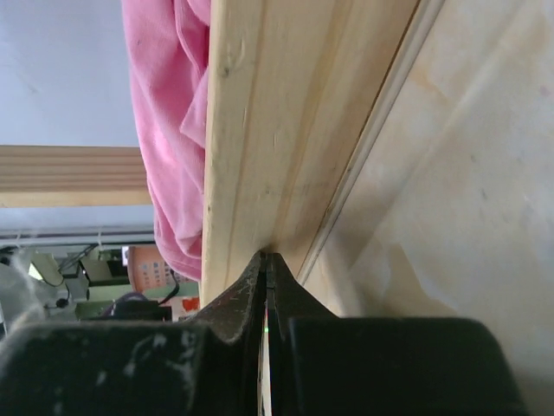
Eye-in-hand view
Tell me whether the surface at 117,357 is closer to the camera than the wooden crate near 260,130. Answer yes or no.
Yes.
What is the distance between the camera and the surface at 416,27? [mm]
Maybe 85 millimeters.
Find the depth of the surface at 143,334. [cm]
3.3 centimeters from the camera.
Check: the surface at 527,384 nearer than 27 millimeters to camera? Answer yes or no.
No.
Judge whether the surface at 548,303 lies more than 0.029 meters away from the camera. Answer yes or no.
Yes.
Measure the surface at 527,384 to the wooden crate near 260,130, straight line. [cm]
Around 8.6 centimeters, point to point.
